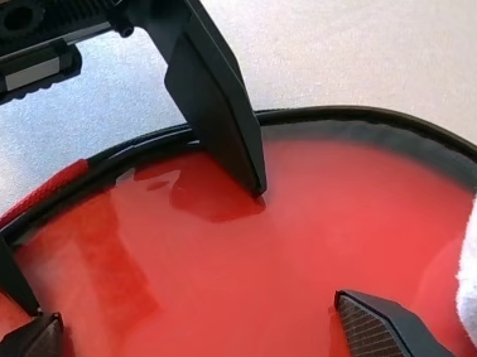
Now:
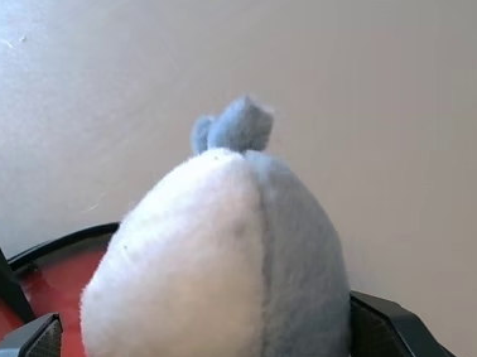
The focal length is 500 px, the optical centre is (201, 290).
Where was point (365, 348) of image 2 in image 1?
on the gripper
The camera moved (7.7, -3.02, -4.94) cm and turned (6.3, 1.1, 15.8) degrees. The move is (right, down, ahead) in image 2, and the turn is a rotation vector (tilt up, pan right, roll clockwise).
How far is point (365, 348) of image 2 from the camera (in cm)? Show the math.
Match in image 1: it moves with the camera, so can't triangulate
Estimated depth ≈ 12.0 cm
